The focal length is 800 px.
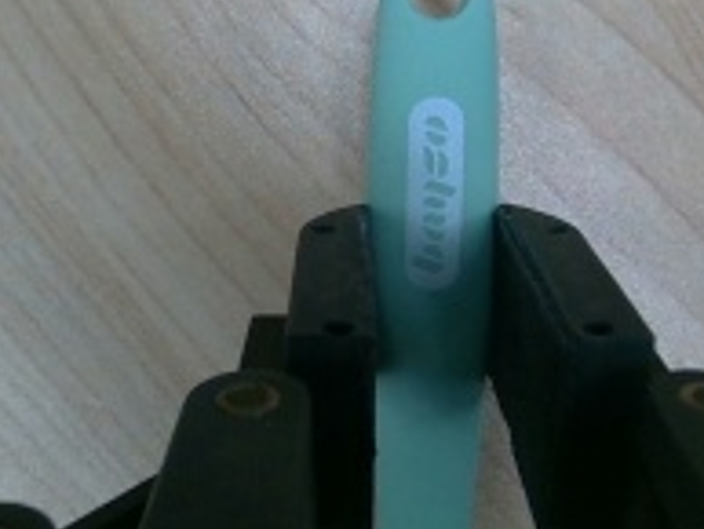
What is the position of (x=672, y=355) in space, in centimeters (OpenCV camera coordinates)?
(4.9, 1.4, 12.0)

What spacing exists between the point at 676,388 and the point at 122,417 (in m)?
0.082

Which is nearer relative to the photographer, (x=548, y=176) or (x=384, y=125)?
(x=384, y=125)

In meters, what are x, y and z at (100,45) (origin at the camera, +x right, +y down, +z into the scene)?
(-0.037, -0.032, 0.116)

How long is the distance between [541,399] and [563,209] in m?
0.046

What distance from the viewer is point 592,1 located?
115 mm

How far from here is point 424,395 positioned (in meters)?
0.095

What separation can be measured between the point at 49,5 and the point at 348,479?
8.3cm

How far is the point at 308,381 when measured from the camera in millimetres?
75

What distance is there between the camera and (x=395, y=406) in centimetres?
9.6

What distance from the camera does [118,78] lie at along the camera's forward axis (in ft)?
0.382

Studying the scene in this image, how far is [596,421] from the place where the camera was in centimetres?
7.4

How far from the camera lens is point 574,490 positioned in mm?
77

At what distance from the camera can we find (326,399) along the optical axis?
0.246ft

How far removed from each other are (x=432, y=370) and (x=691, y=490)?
3.8cm

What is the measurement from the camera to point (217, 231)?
0.389 ft

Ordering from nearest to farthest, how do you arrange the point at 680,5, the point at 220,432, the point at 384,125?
the point at 220,432 → the point at 384,125 → the point at 680,5

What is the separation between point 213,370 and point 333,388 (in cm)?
5.0

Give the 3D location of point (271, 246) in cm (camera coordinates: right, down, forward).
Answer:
(-1.2, -0.3, 11.9)

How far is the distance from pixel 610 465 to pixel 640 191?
55 mm

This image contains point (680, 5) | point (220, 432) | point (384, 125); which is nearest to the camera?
point (220, 432)

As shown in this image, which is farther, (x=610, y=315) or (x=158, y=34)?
(x=158, y=34)

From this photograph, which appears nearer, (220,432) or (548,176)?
(220,432)
